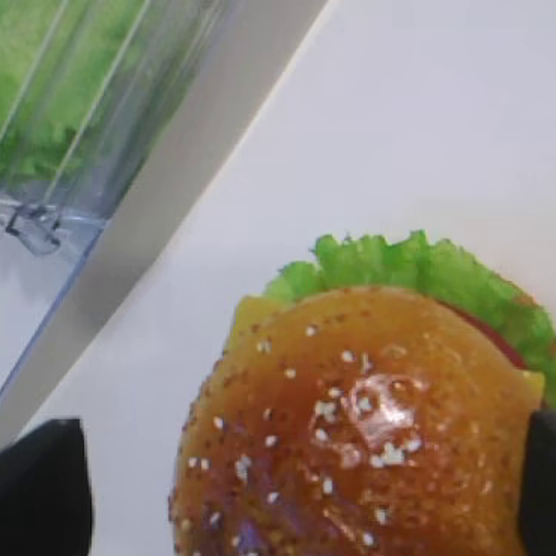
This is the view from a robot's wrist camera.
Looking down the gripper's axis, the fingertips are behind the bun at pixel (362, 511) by 0.2 in.
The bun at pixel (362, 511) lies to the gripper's right.
